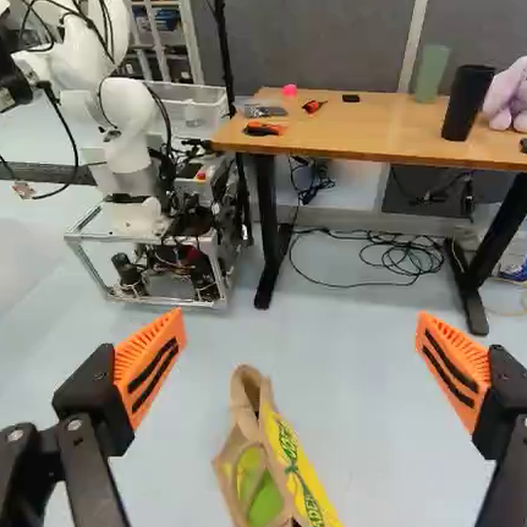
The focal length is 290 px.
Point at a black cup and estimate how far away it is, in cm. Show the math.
Pixel: (472, 78)
Opposite edges: (450, 95), (479, 107)
Size in pixels = √((479 − 450)² + (107 − 95)²) = 31 px
Actual size ≈ 7.8 cm
Depth = focal length × actual size / size in pixels = 290 × 7.8 / 31 = 73.0 cm
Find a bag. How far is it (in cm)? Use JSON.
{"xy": [279, 483], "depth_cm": 57.2}
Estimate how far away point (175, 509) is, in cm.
75.2
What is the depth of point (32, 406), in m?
0.933
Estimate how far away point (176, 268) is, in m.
1.179
